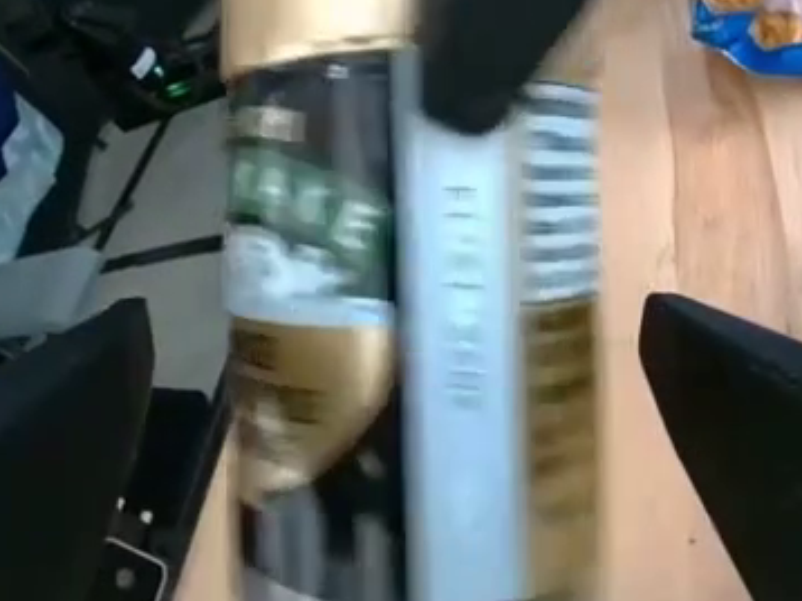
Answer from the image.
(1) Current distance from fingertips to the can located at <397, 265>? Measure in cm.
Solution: The gap from the gripper tips to the can located at <397, 265> is around 2.5 centimeters.
